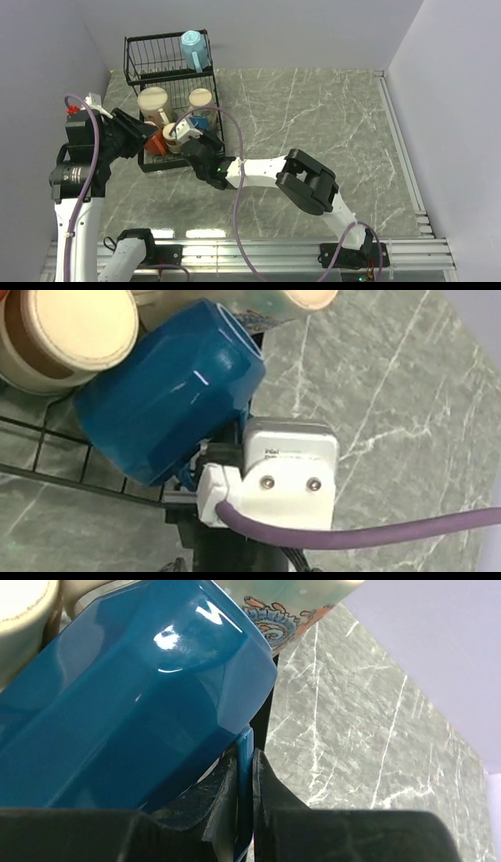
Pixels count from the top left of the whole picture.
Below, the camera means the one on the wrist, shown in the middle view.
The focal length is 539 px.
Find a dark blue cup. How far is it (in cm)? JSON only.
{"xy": [173, 392], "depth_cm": 32.1}
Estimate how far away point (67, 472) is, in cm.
41.0
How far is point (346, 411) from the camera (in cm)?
64.1
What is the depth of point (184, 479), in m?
0.354
